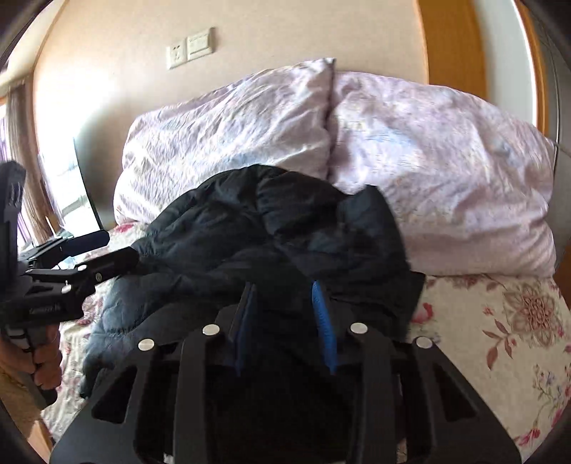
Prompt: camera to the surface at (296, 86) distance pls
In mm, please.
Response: It's 361 mm away.

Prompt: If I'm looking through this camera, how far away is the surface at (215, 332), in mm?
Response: Estimated at 72 mm.

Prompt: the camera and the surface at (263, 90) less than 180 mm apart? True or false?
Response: false

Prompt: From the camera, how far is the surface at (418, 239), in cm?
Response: The camera is 30.6 cm from the surface at (418, 239).

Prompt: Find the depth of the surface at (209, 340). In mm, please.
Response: Close to 68 mm.

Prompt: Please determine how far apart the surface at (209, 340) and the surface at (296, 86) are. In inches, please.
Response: That's roughly 17.2 in.

